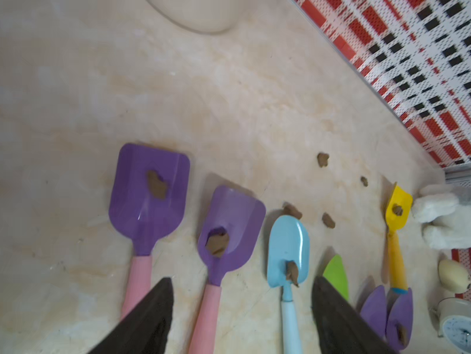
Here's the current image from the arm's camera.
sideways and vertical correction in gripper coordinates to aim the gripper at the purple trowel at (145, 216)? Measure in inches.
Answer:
Left by 3.9 in / down by 1.6 in.
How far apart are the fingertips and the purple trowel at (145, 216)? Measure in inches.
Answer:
Approximately 5.8 in.
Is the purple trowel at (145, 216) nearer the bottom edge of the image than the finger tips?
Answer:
No.
